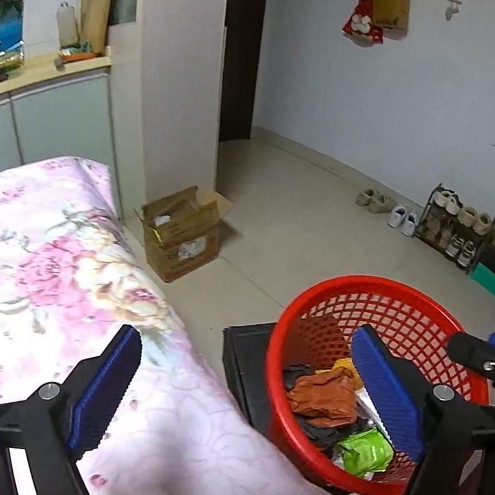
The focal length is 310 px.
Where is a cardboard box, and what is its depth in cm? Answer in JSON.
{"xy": [182, 243], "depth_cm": 108.5}
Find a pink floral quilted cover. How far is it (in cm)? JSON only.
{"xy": [9, 279], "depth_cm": 20.7}
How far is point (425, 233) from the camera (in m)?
1.48
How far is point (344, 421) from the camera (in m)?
0.21
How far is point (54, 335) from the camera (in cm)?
17.7
